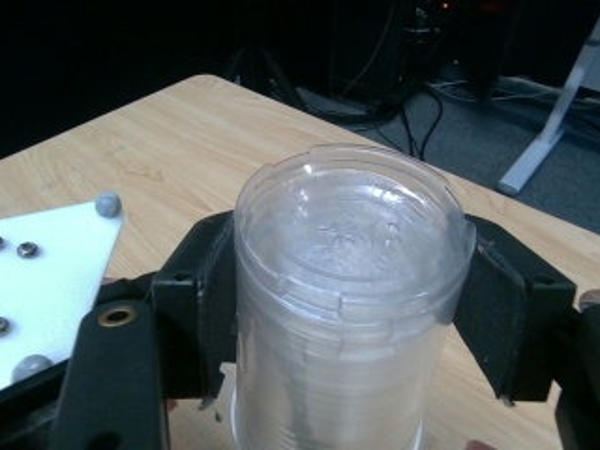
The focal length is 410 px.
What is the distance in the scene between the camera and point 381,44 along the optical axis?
1.38m

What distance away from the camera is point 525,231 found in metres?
0.36

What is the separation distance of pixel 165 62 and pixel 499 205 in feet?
3.92

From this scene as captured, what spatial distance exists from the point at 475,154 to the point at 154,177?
4.492 feet

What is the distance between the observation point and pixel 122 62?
1.17 meters

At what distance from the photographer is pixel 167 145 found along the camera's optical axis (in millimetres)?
455

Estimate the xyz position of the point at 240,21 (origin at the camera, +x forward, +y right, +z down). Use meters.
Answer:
(1.393, -0.203, -0.699)

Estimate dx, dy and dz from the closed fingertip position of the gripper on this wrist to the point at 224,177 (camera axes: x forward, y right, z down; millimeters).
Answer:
(302, -86, -57)

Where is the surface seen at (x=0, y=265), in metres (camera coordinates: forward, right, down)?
(0.097, -0.072, 0.010)

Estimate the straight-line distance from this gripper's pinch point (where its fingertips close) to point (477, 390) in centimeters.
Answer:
20.3

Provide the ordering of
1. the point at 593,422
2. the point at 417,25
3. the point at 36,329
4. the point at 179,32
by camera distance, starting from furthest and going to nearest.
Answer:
the point at 417,25, the point at 179,32, the point at 36,329, the point at 593,422

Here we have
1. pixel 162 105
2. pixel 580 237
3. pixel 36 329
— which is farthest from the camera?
pixel 162 105

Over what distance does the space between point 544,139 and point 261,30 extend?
110.1 cm

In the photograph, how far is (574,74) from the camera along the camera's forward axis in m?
1.32

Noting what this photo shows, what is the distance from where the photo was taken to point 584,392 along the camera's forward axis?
0.215ft

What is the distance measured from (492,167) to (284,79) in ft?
2.68

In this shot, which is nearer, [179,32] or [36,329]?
[36,329]

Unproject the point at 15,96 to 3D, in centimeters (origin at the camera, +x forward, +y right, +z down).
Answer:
(99.5, -70.0, -31.7)

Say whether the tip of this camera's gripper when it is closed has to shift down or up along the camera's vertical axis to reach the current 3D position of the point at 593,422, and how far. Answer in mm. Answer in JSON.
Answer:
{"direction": "down", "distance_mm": 23}

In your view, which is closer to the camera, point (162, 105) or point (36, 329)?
point (36, 329)

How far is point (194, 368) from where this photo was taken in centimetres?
7.5

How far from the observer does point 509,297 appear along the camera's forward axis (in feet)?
0.25

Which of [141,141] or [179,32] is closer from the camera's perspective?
[141,141]

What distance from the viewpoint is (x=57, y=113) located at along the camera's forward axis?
1087 mm

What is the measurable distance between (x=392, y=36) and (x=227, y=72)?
1.954 ft

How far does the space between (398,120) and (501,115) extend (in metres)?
0.45

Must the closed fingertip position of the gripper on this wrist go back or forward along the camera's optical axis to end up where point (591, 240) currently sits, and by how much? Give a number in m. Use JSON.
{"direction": "forward", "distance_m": 0.240}
